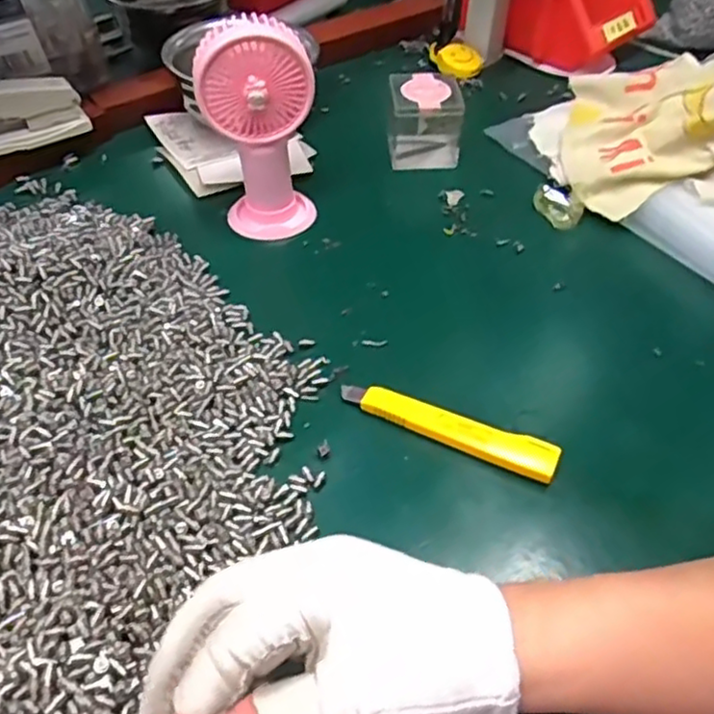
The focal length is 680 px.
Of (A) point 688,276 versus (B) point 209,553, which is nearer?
(B) point 209,553

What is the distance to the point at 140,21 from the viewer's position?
2.154ft

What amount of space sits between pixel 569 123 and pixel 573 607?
0.440 m

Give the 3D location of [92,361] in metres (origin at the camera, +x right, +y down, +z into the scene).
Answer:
(-0.162, 0.003, 0.419)

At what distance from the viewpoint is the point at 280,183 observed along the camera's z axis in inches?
19.85

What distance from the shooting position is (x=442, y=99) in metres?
0.541

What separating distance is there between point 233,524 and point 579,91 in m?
0.482

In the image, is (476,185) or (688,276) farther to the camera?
(476,185)

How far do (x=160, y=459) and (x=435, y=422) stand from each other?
0.499ft

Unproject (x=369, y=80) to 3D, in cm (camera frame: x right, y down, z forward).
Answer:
(1.2, -26.8, 66.2)

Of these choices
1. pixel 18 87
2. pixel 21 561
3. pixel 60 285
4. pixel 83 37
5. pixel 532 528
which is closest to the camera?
pixel 21 561

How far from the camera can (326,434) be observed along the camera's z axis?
0.391 meters

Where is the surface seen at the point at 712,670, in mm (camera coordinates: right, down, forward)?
(131, 116, 252)

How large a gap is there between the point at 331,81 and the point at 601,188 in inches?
11.46

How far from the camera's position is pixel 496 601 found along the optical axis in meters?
0.247

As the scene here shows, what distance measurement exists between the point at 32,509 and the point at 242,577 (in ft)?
0.486

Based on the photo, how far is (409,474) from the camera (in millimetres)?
377

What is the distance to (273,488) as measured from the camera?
36.3cm

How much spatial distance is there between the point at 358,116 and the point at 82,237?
0.275m

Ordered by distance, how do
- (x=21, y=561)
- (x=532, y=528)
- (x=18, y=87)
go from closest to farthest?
(x=21, y=561) → (x=532, y=528) → (x=18, y=87)

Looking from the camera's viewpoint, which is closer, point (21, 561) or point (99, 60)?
point (21, 561)

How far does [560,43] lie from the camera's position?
2.141 feet

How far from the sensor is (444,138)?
558 mm
